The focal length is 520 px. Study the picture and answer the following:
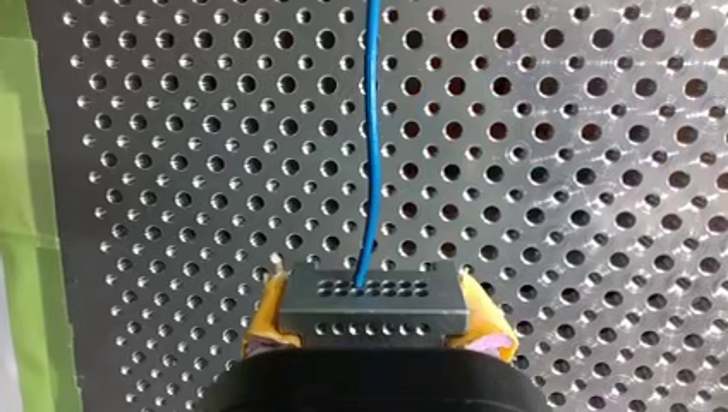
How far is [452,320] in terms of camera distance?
11.0cm

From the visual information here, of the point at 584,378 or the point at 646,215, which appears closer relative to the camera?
the point at 646,215

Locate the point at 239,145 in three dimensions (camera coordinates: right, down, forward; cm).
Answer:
(-6.4, -3.8, 26.2)

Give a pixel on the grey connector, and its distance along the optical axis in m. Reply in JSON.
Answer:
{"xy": [375, 301], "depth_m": 0.112}

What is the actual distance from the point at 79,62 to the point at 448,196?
0.20 meters

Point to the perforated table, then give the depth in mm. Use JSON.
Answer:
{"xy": [557, 172], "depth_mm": 241}

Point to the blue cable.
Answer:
(373, 157)

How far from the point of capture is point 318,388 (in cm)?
7.8

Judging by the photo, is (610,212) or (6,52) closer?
(610,212)

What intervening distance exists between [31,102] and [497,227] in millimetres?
250

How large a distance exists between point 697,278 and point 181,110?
264 mm

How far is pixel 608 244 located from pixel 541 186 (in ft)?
0.14

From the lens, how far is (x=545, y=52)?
0.23 m

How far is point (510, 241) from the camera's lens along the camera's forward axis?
0.836 feet

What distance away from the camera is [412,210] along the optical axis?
0.860ft

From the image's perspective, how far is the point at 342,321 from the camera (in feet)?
0.36

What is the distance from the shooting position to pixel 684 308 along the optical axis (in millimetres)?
250

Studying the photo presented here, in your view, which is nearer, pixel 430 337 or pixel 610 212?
pixel 430 337

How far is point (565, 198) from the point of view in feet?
0.80

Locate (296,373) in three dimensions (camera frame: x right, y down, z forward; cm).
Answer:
(-1.1, 2.4, 8.0)
